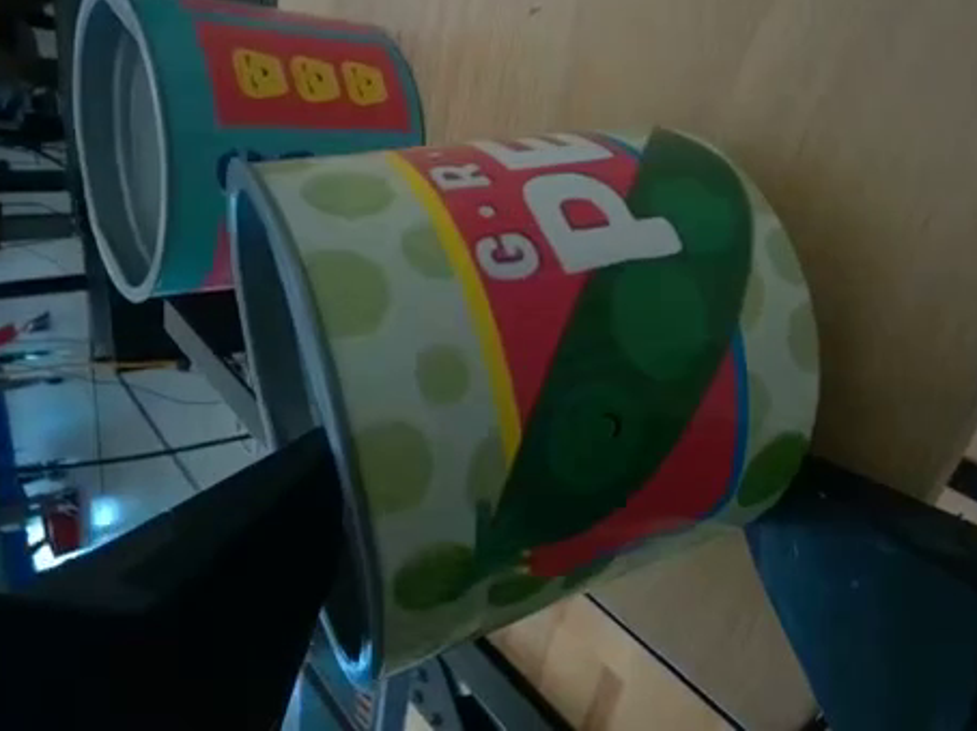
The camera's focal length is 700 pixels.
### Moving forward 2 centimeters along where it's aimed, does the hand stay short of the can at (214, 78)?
Yes

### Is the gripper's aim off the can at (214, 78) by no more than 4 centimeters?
No

